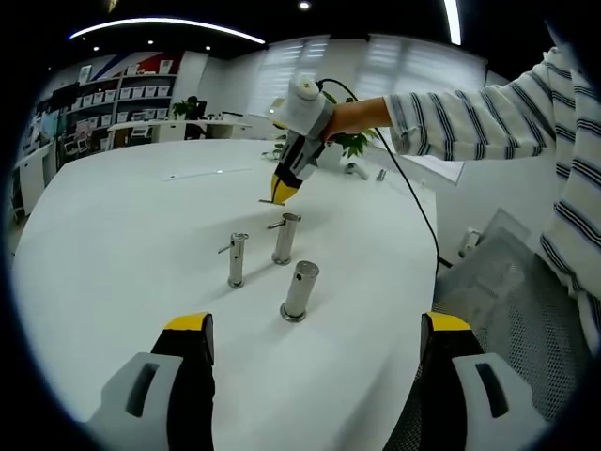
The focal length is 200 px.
Out of the surface at (287,68) and the surface at (444,187), which one is the farther away?
surface at (287,68)
farther from camera: the surface at (448,293) than the surface at (200,110)?
no
Depth of the surface at (191,189) from the viewer (meters)? A rough figure will do.
0.4
Okay, the surface at (378,161) versus the surface at (417,218): which one's closer to the camera?
surface at (417,218)
dist the surface at (417,218) to the surface at (444,187) (meters)? A rough figure will do.
1.8
need distance the surface at (287,68) to the surface at (378,161)
[meters] A rough figure will do.
2.4
